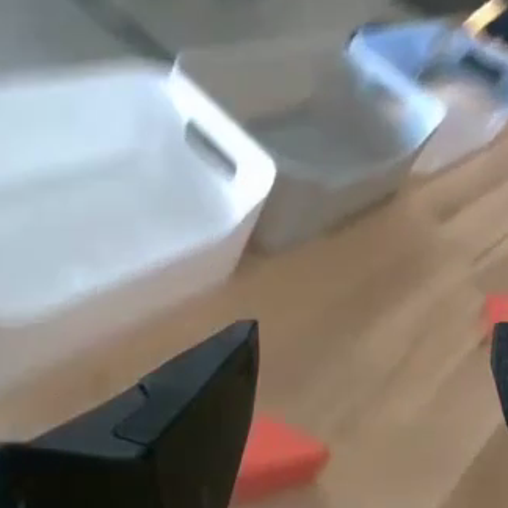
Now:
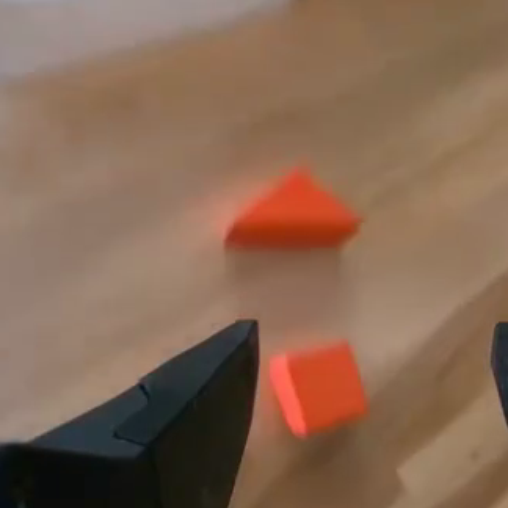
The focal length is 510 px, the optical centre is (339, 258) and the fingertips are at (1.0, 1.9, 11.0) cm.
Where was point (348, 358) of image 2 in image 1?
out of view
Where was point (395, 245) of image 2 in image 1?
[363, 465]
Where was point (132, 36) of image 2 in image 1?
[101, 331]
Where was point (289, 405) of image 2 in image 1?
out of view
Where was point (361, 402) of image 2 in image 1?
out of view
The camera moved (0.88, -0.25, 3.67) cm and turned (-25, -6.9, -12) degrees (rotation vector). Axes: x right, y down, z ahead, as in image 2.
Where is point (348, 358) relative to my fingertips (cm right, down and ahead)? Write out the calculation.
Match in image 1: out of view, so can't triangulate
Depth: about 20.5 cm
Right of the camera = (x - centre x) * depth / focal length = (348 - 339) * 20.5 / 510 = 0.4 cm
Down from the camera = (y - centre y) * depth / focal length = (358 - 258) * 20.5 / 510 = 4.0 cm
Offset = (right, down, depth) - fingertips = (0.4, 4.0, 20.5) - (1.0, 1.9, 11.0) = (-0.6, 2.1, 9.5) cm
If I closed now, would that point be between the fingertips? no
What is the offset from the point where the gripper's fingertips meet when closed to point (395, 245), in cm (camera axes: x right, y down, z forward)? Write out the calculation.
Match in image 1: (363, 465)
Lens distortion: small
With the camera's turn undone = (363, 465) rotated by (25, 6.9, 12) degrees = (403, 241)
Shift in x = 403 - 395 = 8 px, too small to triangulate
Depth: about 25.6 cm
Right of the camera = (x - centre x) * depth / focal length = (395 - 339) * 25.6 / 510 = 2.8 cm
Down from the camera = (y - centre y) * depth / focal length = (245 - 258) * 25.6 / 510 = -0.7 cm
Offset = (right, down, depth) - fingertips = (2.8, -0.7, 25.6) - (1.0, 1.9, 11.0) = (1.8, -2.6, 14.6) cm
If I closed now, would that point be between the fingertips? no
